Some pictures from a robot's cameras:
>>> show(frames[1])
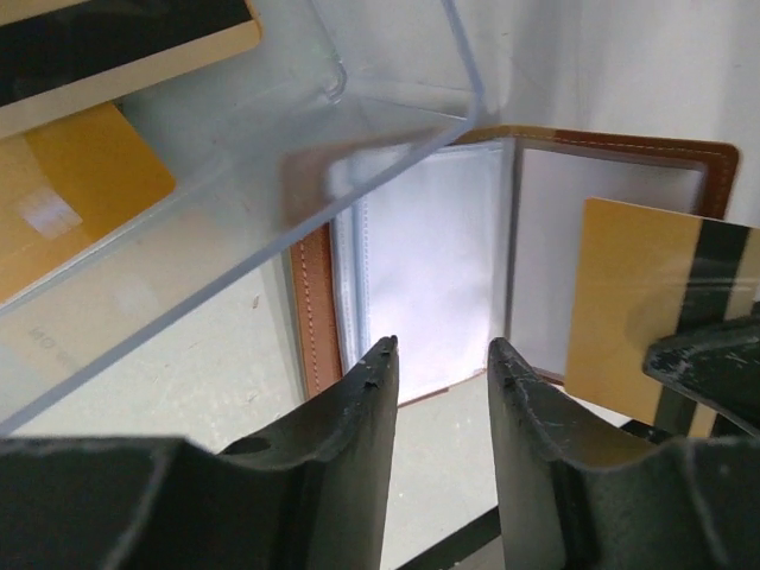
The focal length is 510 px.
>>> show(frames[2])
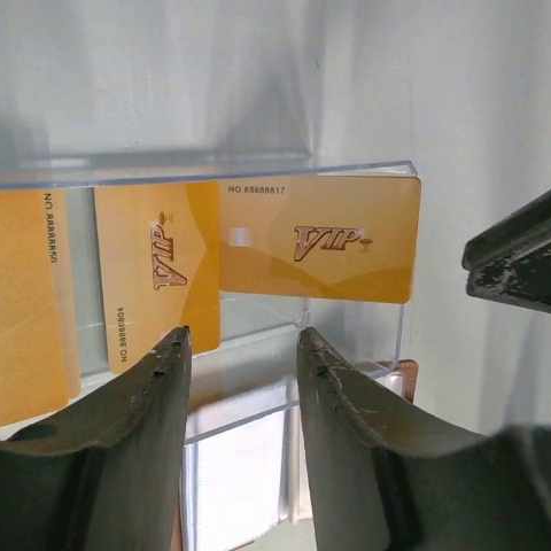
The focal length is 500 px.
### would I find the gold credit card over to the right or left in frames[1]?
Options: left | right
right

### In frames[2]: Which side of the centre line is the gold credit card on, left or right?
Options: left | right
left

